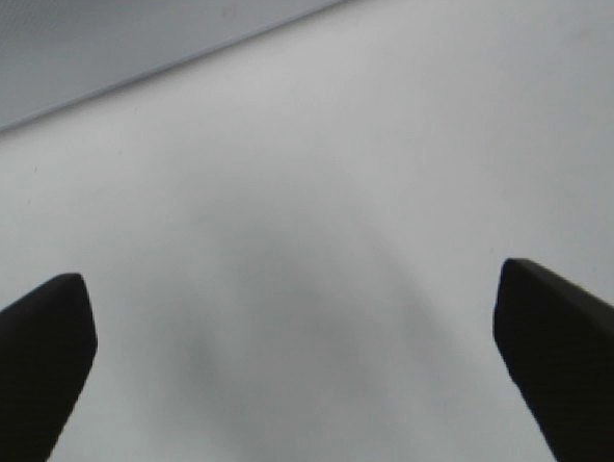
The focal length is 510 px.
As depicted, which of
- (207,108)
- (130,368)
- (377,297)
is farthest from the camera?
(207,108)

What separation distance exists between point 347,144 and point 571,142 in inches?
5.33

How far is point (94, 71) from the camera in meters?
0.278

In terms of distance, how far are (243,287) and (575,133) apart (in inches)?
8.62

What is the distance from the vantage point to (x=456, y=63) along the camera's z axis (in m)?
0.325

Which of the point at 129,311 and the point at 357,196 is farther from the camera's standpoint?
the point at 357,196

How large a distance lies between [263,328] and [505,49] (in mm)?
235

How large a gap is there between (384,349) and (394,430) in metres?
0.037

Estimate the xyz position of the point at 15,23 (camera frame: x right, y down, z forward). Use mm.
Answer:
(-131, -93, 226)

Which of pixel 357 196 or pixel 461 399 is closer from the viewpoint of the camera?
pixel 461 399

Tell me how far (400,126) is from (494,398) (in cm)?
15.6

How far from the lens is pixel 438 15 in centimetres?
33.7

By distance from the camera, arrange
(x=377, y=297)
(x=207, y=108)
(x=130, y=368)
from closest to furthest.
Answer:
(x=130, y=368), (x=377, y=297), (x=207, y=108)

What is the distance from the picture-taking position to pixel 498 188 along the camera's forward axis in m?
0.298

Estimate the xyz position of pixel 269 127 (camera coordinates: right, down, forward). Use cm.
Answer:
(-2.2, -6.1, 30.0)

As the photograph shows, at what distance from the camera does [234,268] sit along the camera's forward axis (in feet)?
0.888

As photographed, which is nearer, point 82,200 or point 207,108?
point 82,200

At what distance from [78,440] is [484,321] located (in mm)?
205

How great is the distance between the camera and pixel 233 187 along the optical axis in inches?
11.25

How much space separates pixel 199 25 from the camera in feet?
0.943

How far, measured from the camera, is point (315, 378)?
0.256m

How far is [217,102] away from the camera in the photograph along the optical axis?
303mm

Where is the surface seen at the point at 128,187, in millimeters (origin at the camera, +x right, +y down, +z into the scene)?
(-99, -24, 281)
